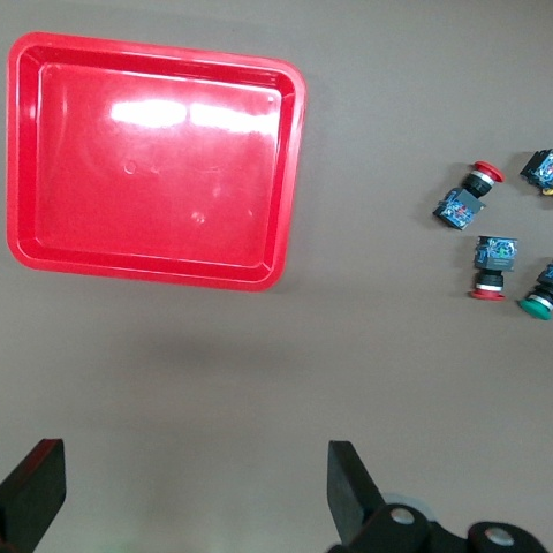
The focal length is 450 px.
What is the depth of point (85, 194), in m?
0.543
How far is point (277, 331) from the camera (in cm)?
58.1
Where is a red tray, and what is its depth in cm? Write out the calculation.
Location: (151, 154)
Endpoints: (6, 147), (294, 179)
Size in the image = sqrt((294 - 6)^2 + (179 - 147)^2) = 290 px
True size: about 33.1 cm
Depth = focal length * true size / size in the image = 450 * 33.1 / 290 = 51.4 cm
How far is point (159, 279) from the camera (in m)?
0.538
